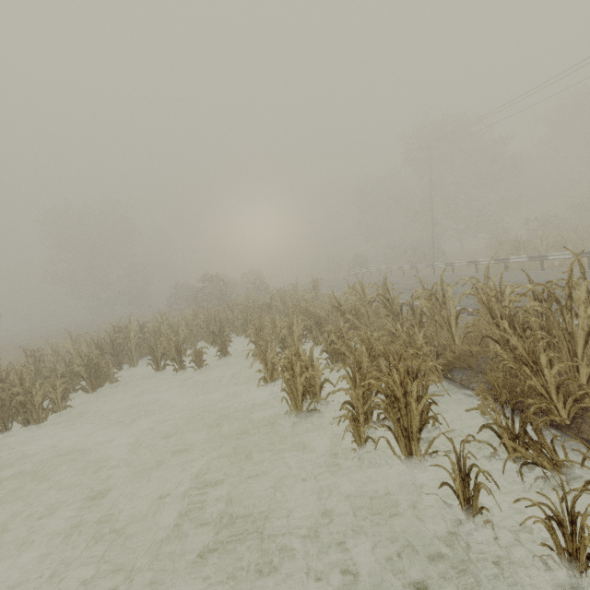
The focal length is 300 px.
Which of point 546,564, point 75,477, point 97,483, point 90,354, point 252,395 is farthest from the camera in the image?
point 90,354

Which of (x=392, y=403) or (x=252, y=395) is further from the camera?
(x=252, y=395)

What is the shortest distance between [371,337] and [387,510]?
10.1ft

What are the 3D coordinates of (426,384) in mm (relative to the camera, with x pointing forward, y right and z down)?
(4574, 2037, 1394)

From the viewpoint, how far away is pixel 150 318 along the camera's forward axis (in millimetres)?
28453

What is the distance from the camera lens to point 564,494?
8.25 ft

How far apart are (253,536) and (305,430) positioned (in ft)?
7.38

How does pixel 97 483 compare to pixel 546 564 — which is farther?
pixel 97 483

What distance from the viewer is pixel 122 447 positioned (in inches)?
278

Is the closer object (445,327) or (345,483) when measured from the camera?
(345,483)

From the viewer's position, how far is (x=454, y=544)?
3361 millimetres

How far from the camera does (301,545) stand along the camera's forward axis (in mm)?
3705

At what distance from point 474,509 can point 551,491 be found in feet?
4.69

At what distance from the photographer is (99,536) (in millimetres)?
4469

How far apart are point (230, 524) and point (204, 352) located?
6.68m

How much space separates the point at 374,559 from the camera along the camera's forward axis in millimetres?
3367

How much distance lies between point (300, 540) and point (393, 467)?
1806 mm

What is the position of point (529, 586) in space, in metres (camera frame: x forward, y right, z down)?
(2.83, 2.25, 2.80)

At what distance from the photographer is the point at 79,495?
18.2 ft

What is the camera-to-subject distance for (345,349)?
25.5ft

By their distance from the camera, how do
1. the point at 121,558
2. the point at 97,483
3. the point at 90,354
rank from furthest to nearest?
the point at 90,354 > the point at 97,483 > the point at 121,558
